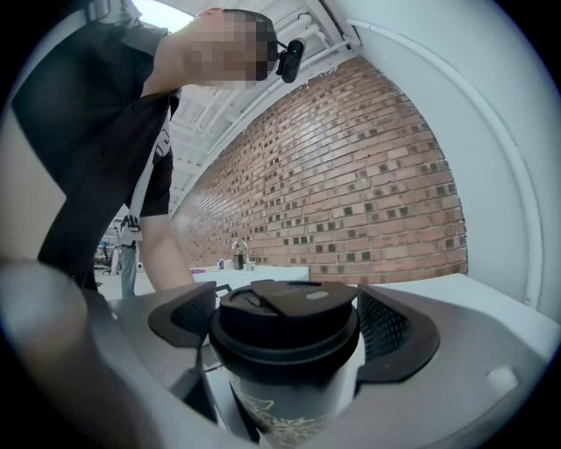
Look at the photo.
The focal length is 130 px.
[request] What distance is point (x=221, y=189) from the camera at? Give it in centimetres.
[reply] 161.8 centimetres.
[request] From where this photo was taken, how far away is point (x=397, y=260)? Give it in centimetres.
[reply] 48.4 centimetres.
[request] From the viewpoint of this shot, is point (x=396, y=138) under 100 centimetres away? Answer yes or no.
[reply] Yes.
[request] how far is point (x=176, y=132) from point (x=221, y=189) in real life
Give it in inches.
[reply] 50.0 inches.
